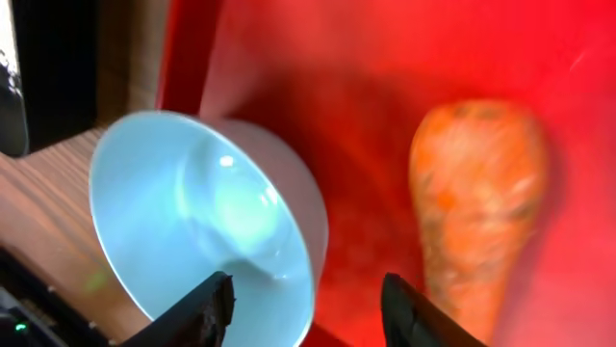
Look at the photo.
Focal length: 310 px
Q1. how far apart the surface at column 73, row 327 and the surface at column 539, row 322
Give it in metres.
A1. ~0.391 meters

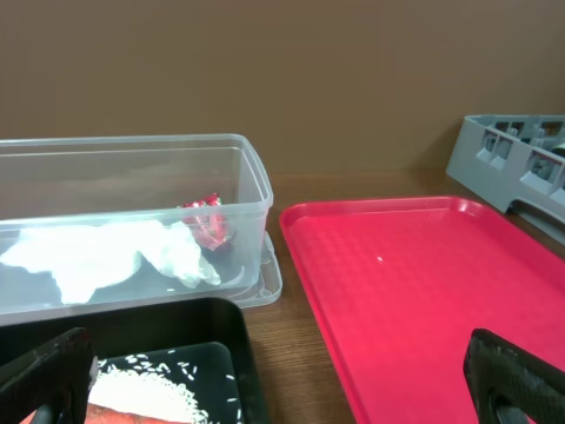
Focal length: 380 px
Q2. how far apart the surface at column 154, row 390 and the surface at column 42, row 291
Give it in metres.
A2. ~0.137 meters

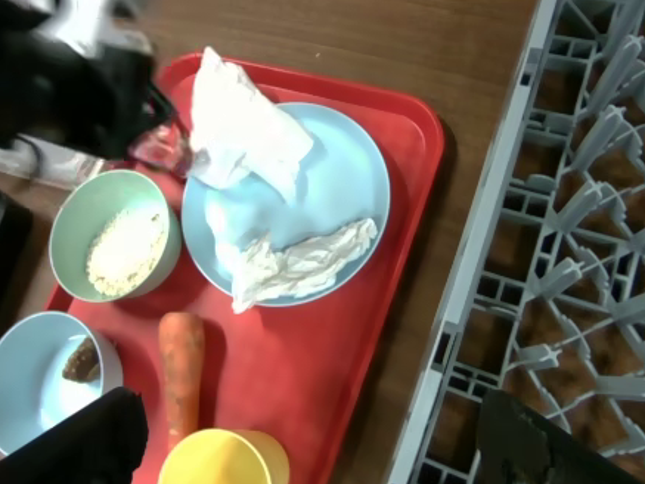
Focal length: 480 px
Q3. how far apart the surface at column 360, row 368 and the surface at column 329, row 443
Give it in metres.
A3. ~0.061 meters

